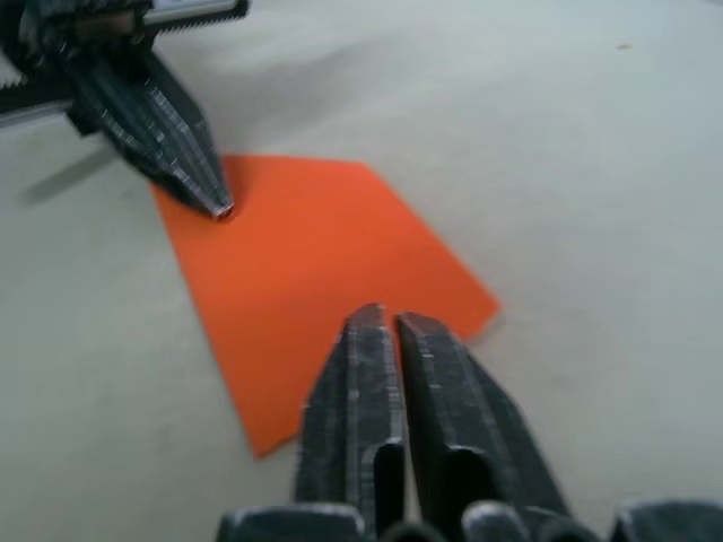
What's the depth to the point at [296, 158]? No need to be exact. Say it as you would aloud.
Six inches

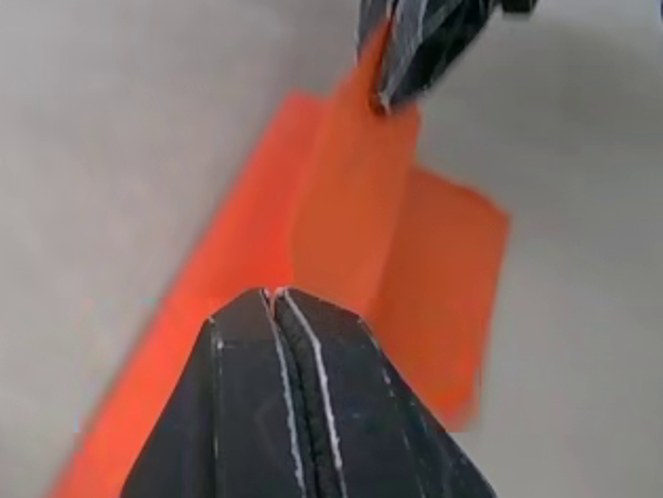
What's the depth to the paper near [262, 212]? No need to be exact. Say it as you would aloud.
Eight inches

